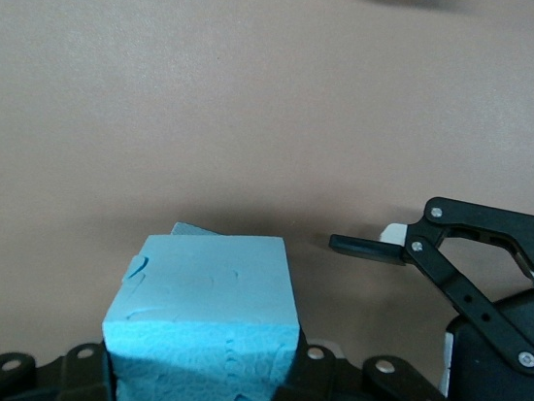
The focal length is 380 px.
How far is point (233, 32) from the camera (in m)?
0.22
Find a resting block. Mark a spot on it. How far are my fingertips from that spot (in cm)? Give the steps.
Where the fingertips would meet: pixel (211, 319), depth ≈ 16.4 cm
Resting block: pixel (200, 325), depth ≈ 11.1 cm
Ahead = object depth − fingertip depth = 11.1 − 16.4 = -5.3 cm
Right of the fingertips ≈ 0.0 cm
Down from the fingertips ≈ -1.8 cm
Distance = √(ahead² + right² + down²) = √((-5.3)² + 0.0² + (-1.8)²) = 5.6 cm
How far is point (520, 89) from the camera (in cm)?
23.6
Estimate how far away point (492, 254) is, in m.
0.25
